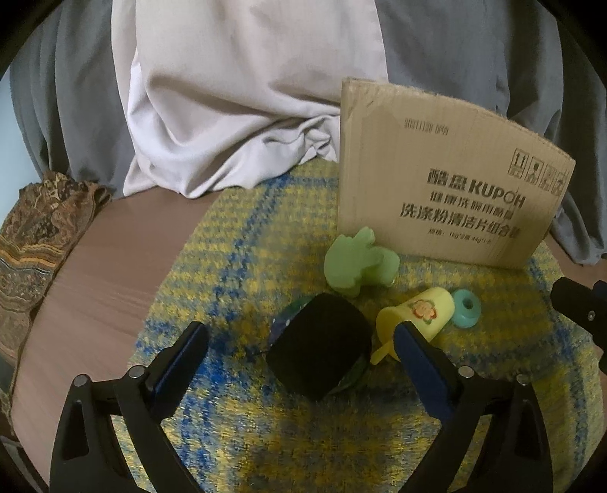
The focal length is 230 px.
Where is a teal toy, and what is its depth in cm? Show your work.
Pixel: (355, 262)
Edge pixels: (324, 274), (392, 251)
Span in the image = √((392 - 324)² + (274 - 251)²) = 72 px
Real span ≈ 5.9 cm
Distance from the camera = focal length × real span / span in the image = 230 × 5.9 / 72 = 18.8 cm
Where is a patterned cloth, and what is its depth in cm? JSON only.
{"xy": [243, 435], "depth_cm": 11.2}
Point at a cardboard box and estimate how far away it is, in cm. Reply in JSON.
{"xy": [445, 178], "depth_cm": 14.5}
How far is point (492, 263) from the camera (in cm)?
18.6
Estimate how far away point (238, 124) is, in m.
0.299
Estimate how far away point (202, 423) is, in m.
0.116
